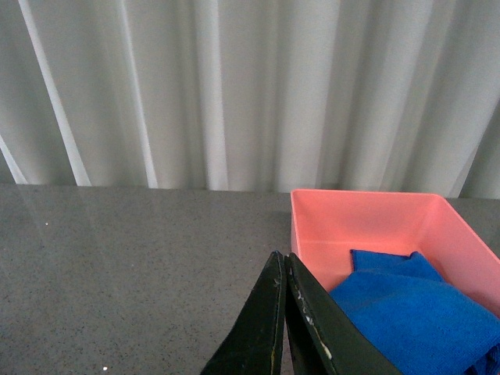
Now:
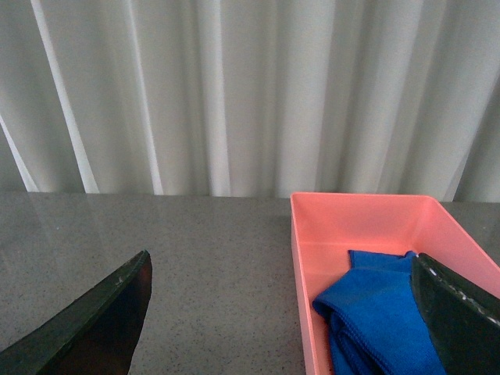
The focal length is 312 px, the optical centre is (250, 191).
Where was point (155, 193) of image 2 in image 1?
[150, 186]
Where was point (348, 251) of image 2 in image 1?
[351, 251]
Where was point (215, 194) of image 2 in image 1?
[211, 188]
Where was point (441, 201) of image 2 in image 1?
[447, 198]
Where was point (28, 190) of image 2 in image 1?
[16, 182]
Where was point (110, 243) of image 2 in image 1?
[101, 240]
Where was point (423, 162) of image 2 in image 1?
[428, 157]
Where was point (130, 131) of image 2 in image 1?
[122, 121]
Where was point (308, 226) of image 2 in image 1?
[308, 224]
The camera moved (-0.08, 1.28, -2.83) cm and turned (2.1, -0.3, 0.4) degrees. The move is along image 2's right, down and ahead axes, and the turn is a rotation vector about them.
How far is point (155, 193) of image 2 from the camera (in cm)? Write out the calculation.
Match in image 1: (150, 186)
Lens distortion: small
Corrected for the turn = (150, 186) rotated by (-2.1, 0.3, -0.4) degrees = (152, 198)
Parallax in y = 198 - 193 = 5 px, too small to triangulate
Estimated depth ≈ 74.0 cm
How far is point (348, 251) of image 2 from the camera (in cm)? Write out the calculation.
Match in image 1: (351, 251)
Lens distortion: small
Corrected for the turn = (351, 251) rotated by (-2.1, 0.3, -0.4) degrees = (354, 262)
Parallax in y = 262 - 251 = 11 px
Pixels from centre = 262 - 191 = 71 px
Depth = (focal length * move down - pixels from centre * move ahead) / parallax = (312 * 1.28 - 71 * (-2.83)) / 11 = (399.36 - (-200.93)) / 11 = 600.29 / 11 = 54.6 cm
